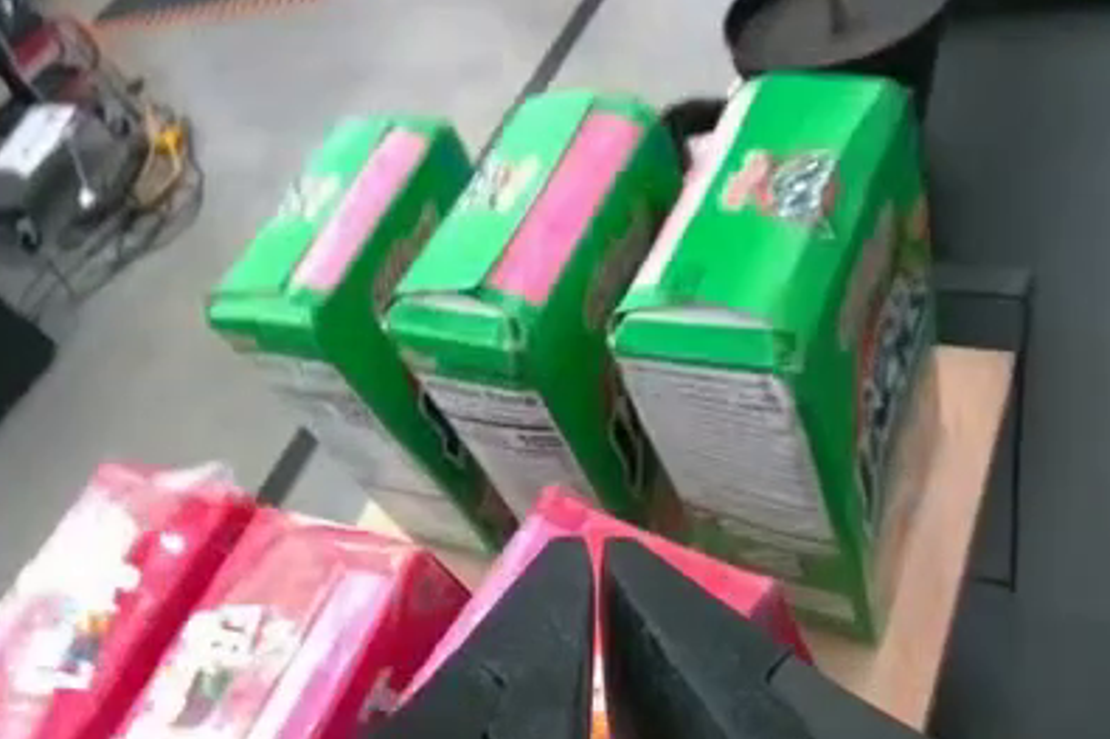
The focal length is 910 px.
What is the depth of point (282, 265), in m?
0.221
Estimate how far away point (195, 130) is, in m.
2.832
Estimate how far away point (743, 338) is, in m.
0.157
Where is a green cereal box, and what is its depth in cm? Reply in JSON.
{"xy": [774, 313], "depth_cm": 15.5}
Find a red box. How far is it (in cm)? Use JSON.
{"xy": [324, 616], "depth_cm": 15.6}
